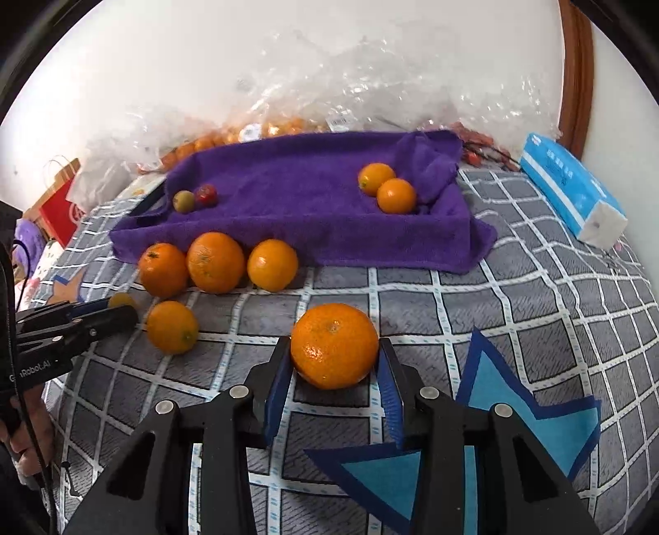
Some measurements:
point x=419, y=236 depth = 0.152 meters
camera-to-point x=491, y=298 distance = 0.141 meters
point x=169, y=210 depth value = 0.248 meters
